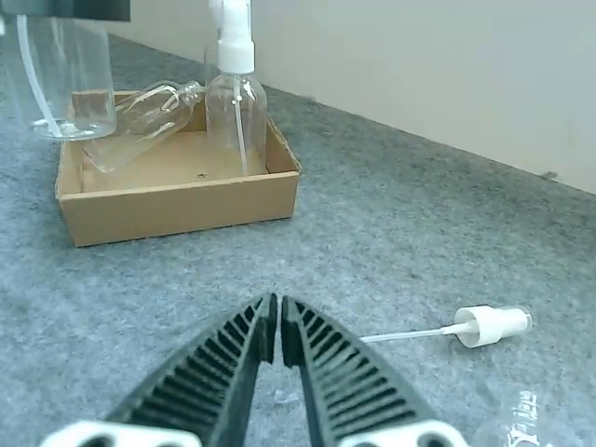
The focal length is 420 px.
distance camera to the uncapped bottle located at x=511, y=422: 0.216 m
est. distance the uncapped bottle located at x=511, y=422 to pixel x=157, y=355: 0.187 m
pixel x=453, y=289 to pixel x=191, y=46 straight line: 0.451 m
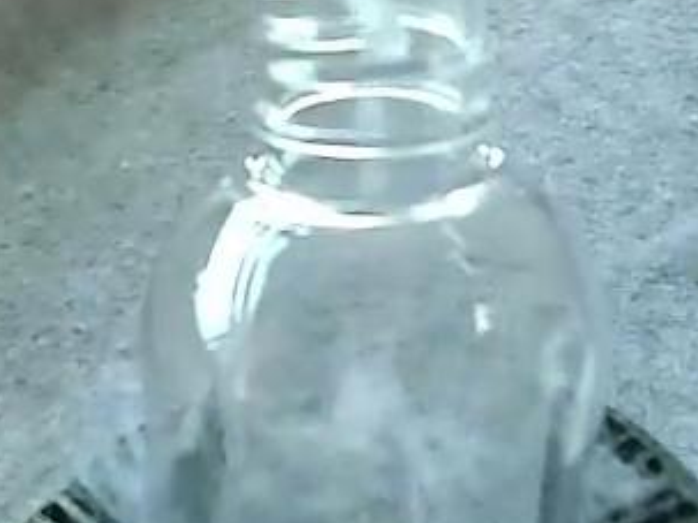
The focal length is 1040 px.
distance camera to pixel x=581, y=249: 0.307 m
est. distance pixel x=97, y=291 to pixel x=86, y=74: 0.150 m
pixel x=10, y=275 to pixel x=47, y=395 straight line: 0.063 m
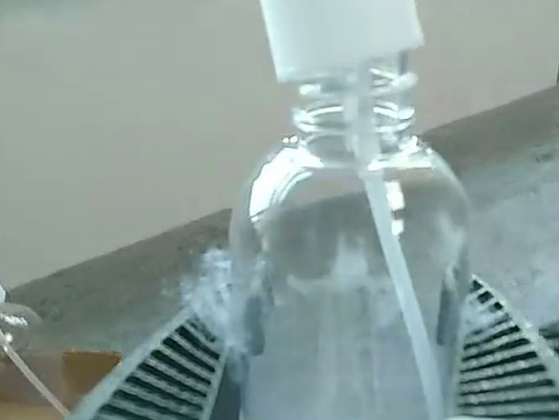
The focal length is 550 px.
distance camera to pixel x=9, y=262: 0.453 m
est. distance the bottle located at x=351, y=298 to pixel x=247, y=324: 0.021 m
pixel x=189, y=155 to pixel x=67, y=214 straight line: 0.112 m
